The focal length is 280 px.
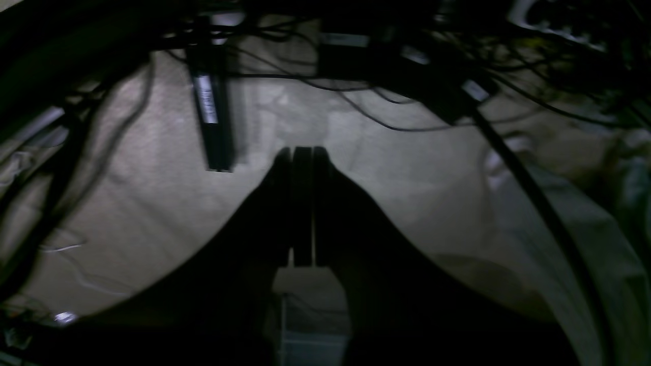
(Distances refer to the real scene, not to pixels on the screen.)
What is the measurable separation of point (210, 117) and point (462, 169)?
23.72 inches

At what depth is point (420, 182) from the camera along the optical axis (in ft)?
2.35

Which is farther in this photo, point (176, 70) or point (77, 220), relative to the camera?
point (77, 220)

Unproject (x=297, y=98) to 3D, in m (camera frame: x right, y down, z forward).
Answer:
(-0.062, -0.181, 0.594)

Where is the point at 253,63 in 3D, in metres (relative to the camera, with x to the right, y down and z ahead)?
(-0.143, -0.235, 0.546)

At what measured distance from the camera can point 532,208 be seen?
0.65 metres

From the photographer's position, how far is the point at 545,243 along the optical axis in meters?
0.62

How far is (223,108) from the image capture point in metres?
0.58

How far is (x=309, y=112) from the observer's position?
0.61 metres

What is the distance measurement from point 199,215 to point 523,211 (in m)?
0.82

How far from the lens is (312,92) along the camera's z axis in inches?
23.12

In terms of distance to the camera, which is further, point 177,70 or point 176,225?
point 176,225

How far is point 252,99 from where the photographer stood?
1.942ft

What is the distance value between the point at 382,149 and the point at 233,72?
36.6 centimetres

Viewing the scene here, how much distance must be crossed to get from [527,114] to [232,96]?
634 millimetres

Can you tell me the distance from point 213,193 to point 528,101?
2.497ft

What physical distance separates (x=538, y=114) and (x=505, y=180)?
0.554 ft

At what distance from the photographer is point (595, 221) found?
0.58 metres

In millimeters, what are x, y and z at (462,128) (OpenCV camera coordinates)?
(310, -125, 633)

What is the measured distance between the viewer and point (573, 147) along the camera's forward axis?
0.61 metres
